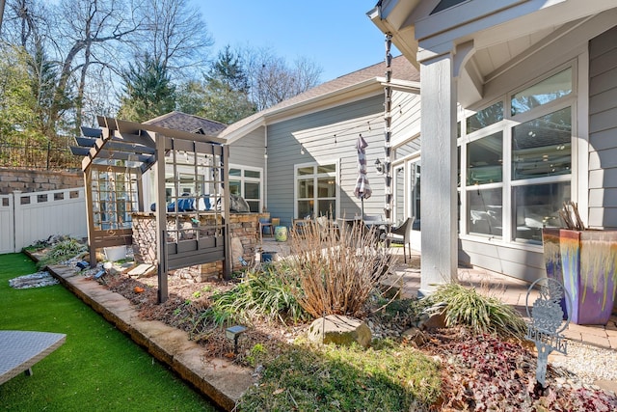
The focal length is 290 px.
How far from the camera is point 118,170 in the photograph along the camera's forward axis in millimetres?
5645

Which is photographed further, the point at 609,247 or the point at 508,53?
the point at 508,53

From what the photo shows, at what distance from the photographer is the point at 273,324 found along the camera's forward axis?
2.62 m

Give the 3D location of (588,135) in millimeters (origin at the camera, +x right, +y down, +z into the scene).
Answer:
(2891, -727, 3004)

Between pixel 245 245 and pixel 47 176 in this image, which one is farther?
pixel 47 176

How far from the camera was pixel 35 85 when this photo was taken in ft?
39.8

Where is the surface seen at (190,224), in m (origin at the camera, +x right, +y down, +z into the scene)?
(-1.72, 0.27, 4.23)

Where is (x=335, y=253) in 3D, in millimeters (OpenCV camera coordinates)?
(238, 408, 2516)

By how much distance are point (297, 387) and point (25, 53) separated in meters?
16.1

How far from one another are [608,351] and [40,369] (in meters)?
4.34

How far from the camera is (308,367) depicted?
72.2 inches

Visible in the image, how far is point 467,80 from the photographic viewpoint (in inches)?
154

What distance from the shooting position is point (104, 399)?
1.94 meters

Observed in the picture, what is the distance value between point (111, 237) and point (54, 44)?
15.0m

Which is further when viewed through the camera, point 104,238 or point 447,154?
point 104,238

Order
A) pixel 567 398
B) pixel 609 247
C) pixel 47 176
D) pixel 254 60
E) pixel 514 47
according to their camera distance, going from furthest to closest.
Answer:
pixel 254 60, pixel 47 176, pixel 514 47, pixel 609 247, pixel 567 398

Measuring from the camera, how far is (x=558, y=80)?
10.9 feet

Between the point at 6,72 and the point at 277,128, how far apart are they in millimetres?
9636

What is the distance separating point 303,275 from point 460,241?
3.50 metres

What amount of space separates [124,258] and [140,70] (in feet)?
46.6

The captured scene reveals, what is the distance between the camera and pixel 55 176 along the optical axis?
30.3 ft

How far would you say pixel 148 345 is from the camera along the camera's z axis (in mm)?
2490

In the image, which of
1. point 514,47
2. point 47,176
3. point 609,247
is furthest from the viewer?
point 47,176
